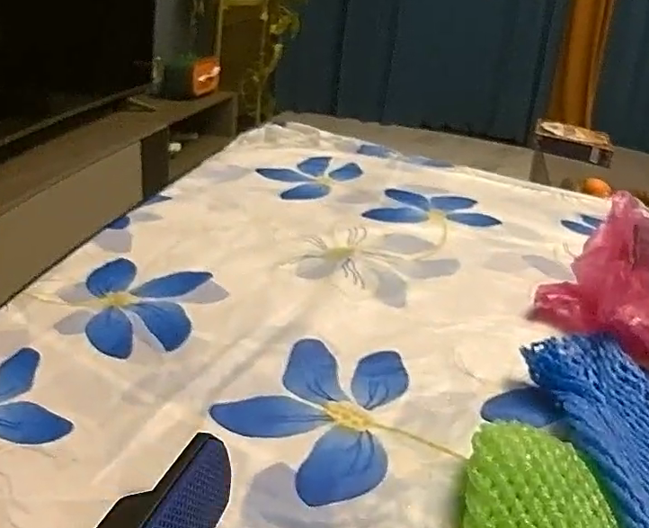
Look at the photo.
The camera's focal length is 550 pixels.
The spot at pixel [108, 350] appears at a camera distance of 10.5 inches.
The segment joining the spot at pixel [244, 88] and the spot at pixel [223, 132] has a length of 10.1 inches.
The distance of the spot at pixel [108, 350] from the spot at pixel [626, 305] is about 10.7 inches.
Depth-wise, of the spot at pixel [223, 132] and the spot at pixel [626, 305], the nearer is the spot at pixel [626, 305].
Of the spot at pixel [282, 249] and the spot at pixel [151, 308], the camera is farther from the spot at pixel [282, 249].
